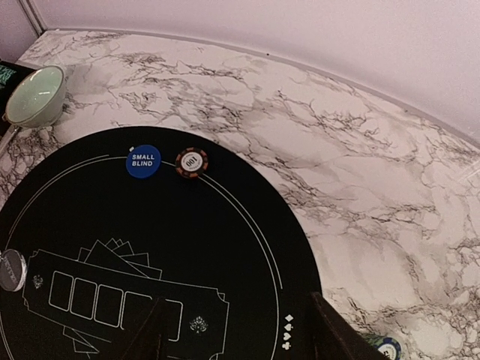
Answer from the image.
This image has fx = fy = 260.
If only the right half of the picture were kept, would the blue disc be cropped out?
Yes

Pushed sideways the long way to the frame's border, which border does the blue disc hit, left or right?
Right

